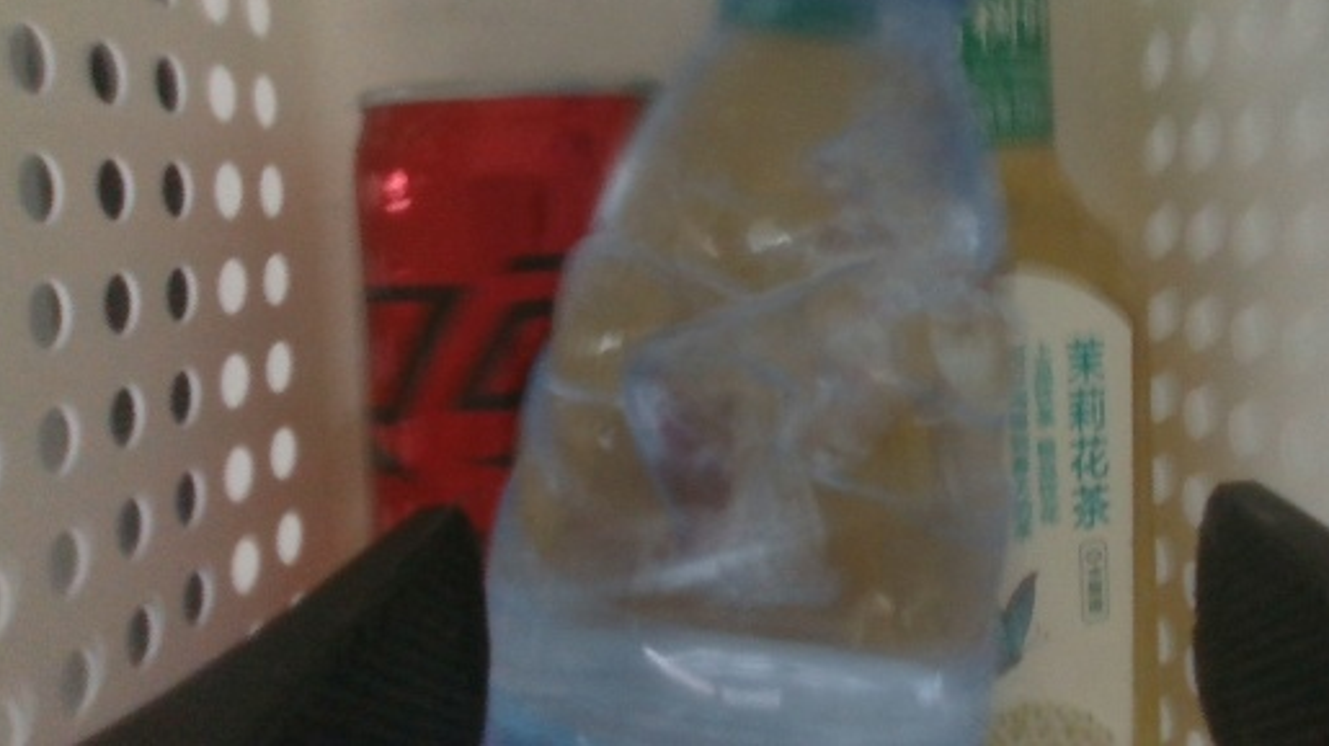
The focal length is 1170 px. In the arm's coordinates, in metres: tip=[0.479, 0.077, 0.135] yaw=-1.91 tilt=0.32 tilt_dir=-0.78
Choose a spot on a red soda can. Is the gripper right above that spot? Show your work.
Red soda can: at (468, 308)
Going straight down, the gripper lands at: (774, 457)
Offset right in the picture ≈ -0.048 m
Offset up in the picture ≈ 0.023 m
Picture right, in the arm's axes = (cos(yaw), sin(yaw)) = (cos(-1.91), sin(-1.91)) = (-0.333, -0.943)
Picture up, in the arm's axes = (-sin(yaw), cos(yaw)) = (0.943, -0.333)
Move = offset right × picture right + offset up × picture up = -0.048 × (-0.333, -0.943) + 0.023 × (0.943, -0.333) = (0.038, 0.038) m
New position = tip + move = (0.479, 0.077) + (0.038, 0.038) = (0.517, 0.115) m
Distance to move = √(0.038² + 0.038²) = 0.054 m
Lined up (within 0.02 m)? 0.054 ≥ 0.02, so no
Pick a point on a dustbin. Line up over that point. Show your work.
Dustbin: at (130, 205)
Going straight down, the gripper lands at: (774, 457)
Offset right in the picture ≈ -0.096 m
Offset up in the picture ≈ 0.043 m
Picture right, in the arm's axes = (cos(yaw), sin(yaw)) = (cos(-1.91), sin(-1.91)) = (-0.333, -0.943)
Picture up, in the arm's axes = (-sin(yaw), cos(yaw)) = (0.943, -0.333)
Move = offset right × picture right + offset up × picture up = -0.096 × (-0.333, -0.943) + 0.043 × (0.943, -0.333) = (0.073, 0.076) m
New position = tip + move = (0.479, 0.077) + (0.073, 0.076) = (0.552, 0.153) m
Distance to move = √(0.073² + 0.076²) = 0.105 m
Lined up before moving (within 0.02 m)? 0.105 ≥ 0.02, so no
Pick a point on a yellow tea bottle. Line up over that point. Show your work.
Yellow tea bottle: at (1072, 411)
Going straight down, the gripper lands at: (774, 457)
Offset right in the picture ≈ 0.058 m
Offset up in the picture ≈ -0.001 m
Picture right, in the arm's axes = (cos(yaw), sin(yaw)) = (cos(-1.91), sin(-1.91)) = (-0.333, -0.943)
Picture up, in the arm's axes = (-sin(yaw), cos(yaw)) = (0.943, -0.333)
Move = offset right × picture right + offset up × picture up = 0.058 × (-0.333, -0.943) + (-0.001) × (0.943, -0.333) = (-0.020, -0.054) m
New position = tip + move = (0.479, 0.077) + (-0.020, -0.054) = (0.459, 0.023) m
Distance to move = √((-0.020)² + (-0.054)²) = 0.058 m
Lined up before moving (within 0.02 m)? 0.058 ≥ 0.02, so no
